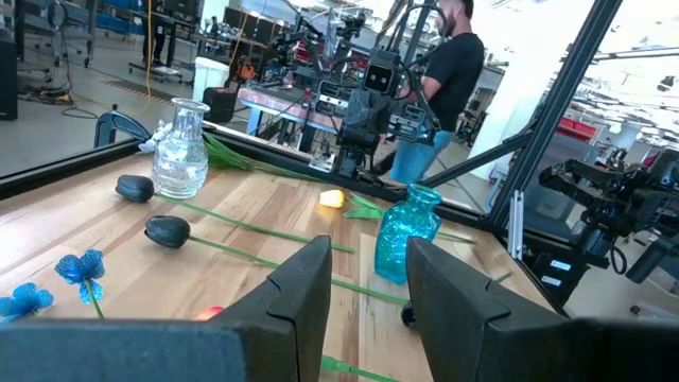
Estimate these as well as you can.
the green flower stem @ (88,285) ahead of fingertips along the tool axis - 0.131 m
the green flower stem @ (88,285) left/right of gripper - left
